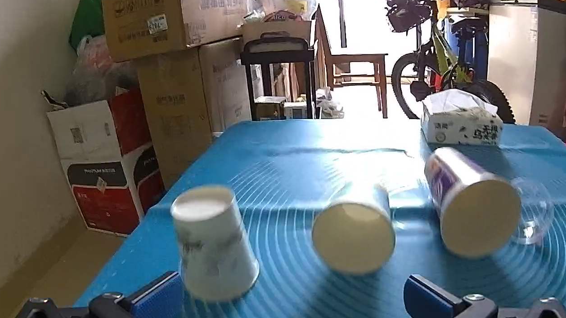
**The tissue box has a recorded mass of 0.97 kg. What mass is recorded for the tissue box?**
0.97 kg

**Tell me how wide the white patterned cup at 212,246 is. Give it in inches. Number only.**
2.2

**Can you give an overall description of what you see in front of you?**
Several cups sit on a blue surface, one of them upside down and others lying on their sides, with a tissue box toward the far end. Behind the surface are stacked cardboard boxes on the left, a wooden chair, and a bicycle on the right. Bright light comes in from the back of the room.

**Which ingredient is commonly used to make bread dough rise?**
Yeast

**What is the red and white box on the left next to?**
Tall cardboard boxes

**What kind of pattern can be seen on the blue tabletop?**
Curved, ripple-like lines

